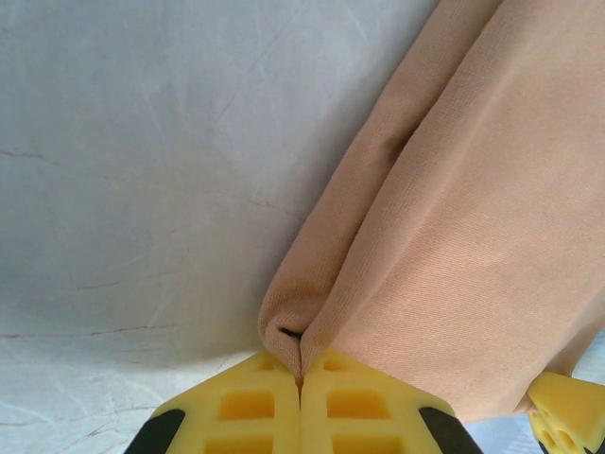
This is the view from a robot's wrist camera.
### Does the camera see the point at [486, 260] at a greater distance than the point at [50, 402]?
yes

### Based on this photo, what's the distance between the point at [486, 260] and the point at [395, 19]?
7.9 cm

### Find the distance between the point at [244, 136] and the camera.
6.6 cm

### depth of the point at [25, 387]
7.1 cm

### When you look at this picture and think about how far things are from the camera, which would you say is nearer, the point at [596, 236] or the point at [395, 19]?
the point at [395, 19]

### Give me the direct distance from the point at [596, 236] to the point at [244, 136].
14.8 cm

